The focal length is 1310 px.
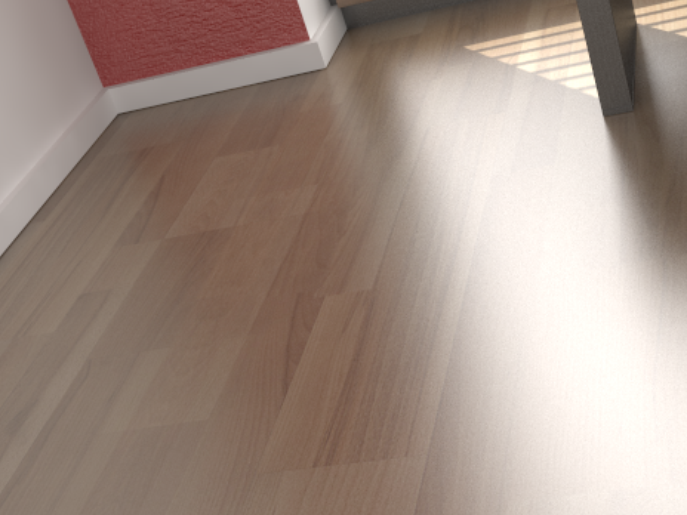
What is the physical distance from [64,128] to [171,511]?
54.0 inches

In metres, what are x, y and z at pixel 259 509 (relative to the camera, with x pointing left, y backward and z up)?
(0.10, -1.50, -0.29)

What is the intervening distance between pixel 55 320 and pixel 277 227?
1.27 ft

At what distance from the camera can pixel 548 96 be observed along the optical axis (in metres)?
2.29

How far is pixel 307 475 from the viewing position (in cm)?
153

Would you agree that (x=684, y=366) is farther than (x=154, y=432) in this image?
No

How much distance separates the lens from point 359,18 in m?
2.95

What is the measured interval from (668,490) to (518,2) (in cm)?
164

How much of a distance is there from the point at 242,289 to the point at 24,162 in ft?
2.55

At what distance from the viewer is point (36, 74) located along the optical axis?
2666 millimetres

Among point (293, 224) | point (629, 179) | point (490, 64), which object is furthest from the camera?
point (490, 64)

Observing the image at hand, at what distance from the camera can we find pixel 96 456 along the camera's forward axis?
170 centimetres

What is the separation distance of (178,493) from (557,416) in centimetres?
46

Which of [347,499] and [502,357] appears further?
[502,357]

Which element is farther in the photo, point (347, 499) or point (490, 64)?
point (490, 64)

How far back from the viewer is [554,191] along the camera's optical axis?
1.97 m

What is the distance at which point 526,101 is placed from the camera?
2.30 m

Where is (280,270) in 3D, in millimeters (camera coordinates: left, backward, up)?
(97, -2016, -19)

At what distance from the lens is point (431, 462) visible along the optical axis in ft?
4.86

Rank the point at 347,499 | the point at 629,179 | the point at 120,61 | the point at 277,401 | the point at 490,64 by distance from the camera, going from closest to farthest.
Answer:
the point at 347,499 → the point at 277,401 → the point at 629,179 → the point at 490,64 → the point at 120,61

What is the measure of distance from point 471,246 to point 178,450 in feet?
1.73

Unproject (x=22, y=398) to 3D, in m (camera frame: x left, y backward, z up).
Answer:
(0.47, -1.90, -0.21)

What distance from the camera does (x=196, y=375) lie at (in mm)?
1811
